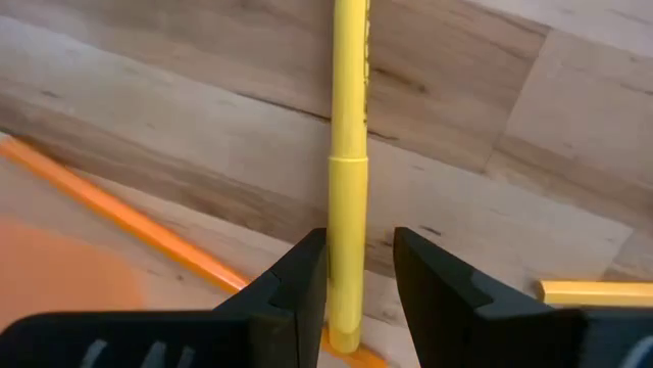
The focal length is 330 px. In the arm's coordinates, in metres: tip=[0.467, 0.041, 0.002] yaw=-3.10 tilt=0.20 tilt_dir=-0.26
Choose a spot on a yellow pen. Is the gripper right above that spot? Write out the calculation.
Yellow pen: at (347, 184)
Where the gripper would land: (364, 240)
Offset right in the picture ≈ -0.004 m
Offset up in the picture ≈ 0.021 m
Picture right, in the arm's axes = (cos(yaw), sin(yaw)) = (cos(-3.10), sin(-3.10)) = (-0.999, -0.042)
Picture up, in the arm's axes = (-sin(yaw), cos(yaw)) = (0.042, -0.999)
Move = offset right * picture right + offset up * picture up = -0.004 * (-0.999, -0.042) + 0.021 * (0.042, -0.999) = (0.005, -0.021) m
New position = tip + move = (0.467, 0.041) + (0.005, -0.021) = (0.472, 0.020) m
Distance to move = sqrt(0.005^2 + (-0.021)^2) = 0.022 m
Lined up (within 0.02 m)? 0.022 >= 0.02, so no
